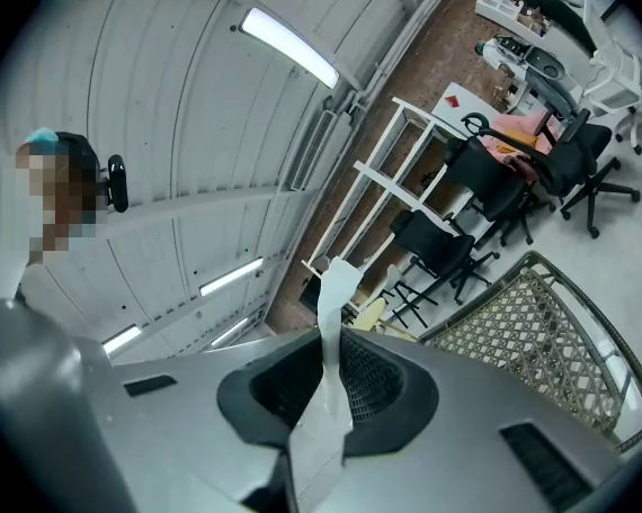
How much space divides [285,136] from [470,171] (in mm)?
2269

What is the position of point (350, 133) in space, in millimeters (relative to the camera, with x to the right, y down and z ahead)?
(472, -2047, 2408)

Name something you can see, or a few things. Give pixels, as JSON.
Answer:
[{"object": "white straw", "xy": [335, 299]}]

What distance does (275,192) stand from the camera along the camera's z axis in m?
2.39

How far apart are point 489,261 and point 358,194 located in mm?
2064

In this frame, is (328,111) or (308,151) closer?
(328,111)

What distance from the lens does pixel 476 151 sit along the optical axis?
1.14m

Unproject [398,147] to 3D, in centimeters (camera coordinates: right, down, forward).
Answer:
(117.9, -168.2, 219.4)

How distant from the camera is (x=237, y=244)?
2804 millimetres

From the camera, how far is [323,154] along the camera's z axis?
2.37 meters

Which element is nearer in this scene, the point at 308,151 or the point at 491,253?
the point at 491,253

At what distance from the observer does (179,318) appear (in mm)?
2384

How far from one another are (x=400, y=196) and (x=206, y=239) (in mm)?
2667

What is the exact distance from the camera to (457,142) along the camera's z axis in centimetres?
123.8

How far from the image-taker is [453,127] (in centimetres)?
130.6

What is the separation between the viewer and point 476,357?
359mm

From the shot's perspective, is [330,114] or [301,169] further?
[301,169]

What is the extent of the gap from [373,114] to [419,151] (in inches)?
40.55
